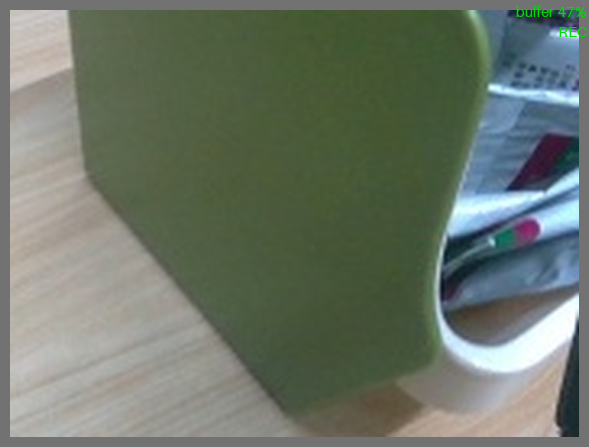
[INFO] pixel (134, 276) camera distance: 22.3 cm
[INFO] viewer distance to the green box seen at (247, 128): 15.6 cm
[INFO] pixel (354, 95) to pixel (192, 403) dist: 10.8 cm
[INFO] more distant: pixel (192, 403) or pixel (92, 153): Pixel (92, 153)
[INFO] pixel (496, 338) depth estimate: 15.6 cm
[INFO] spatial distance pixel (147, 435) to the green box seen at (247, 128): 8.9 cm
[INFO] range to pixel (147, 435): 18.5 cm
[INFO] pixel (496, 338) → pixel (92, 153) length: 14.9 cm
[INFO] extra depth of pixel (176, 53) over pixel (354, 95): 4.5 cm
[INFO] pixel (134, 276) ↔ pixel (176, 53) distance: 8.2 cm
